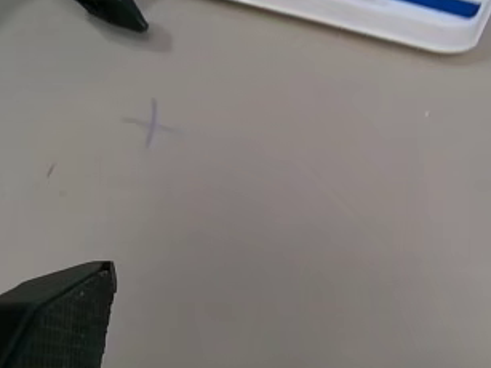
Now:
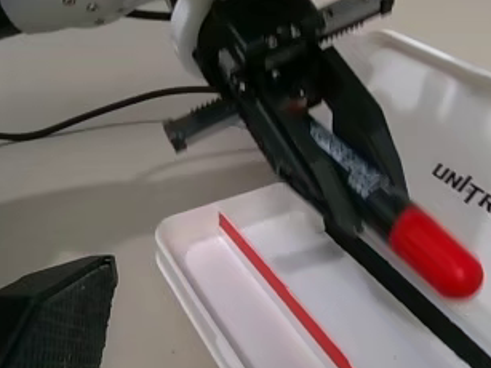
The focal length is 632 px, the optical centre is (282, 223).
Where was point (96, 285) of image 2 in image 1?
on the gripper
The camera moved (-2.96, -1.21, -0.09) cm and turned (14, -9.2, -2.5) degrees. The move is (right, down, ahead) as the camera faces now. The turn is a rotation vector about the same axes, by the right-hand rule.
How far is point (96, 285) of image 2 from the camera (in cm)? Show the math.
Same point in image 1: it moves with the camera, so can't triangulate
Depth by eye ≈ 9.3 cm
